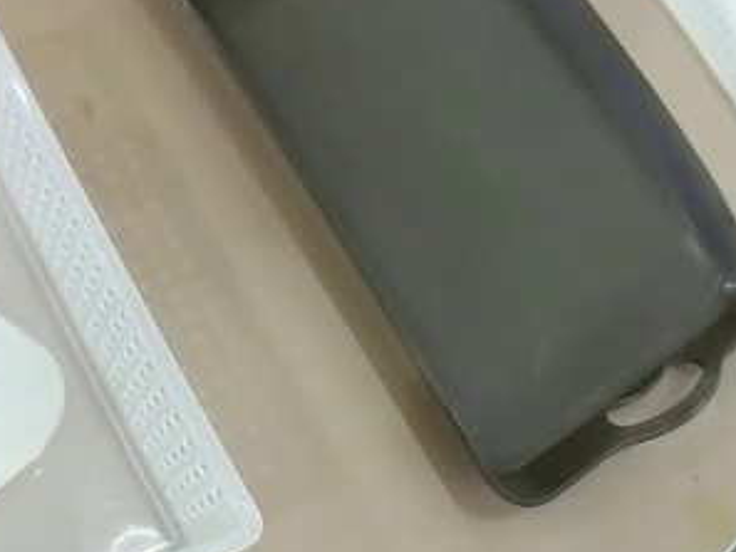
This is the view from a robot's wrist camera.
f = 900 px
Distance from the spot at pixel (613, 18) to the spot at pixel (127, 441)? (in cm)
I'd say 49.0 centimetres.
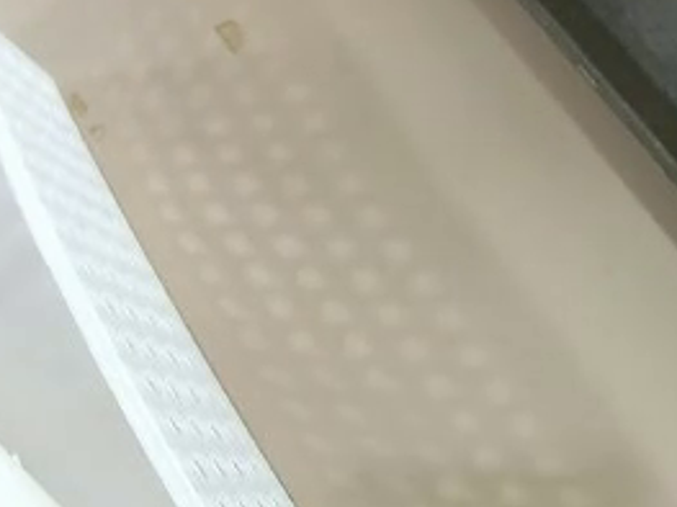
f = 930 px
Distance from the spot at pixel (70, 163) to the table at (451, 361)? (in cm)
I'd say 12.6 centimetres.
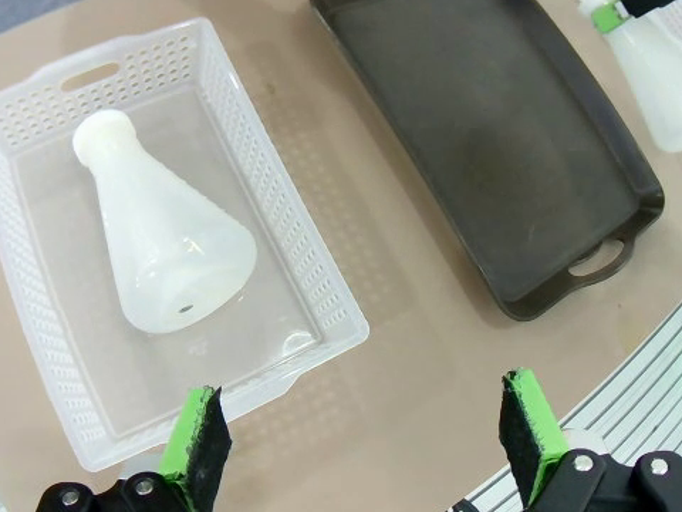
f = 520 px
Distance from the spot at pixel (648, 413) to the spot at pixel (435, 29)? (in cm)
I'd say 59.9 centimetres.
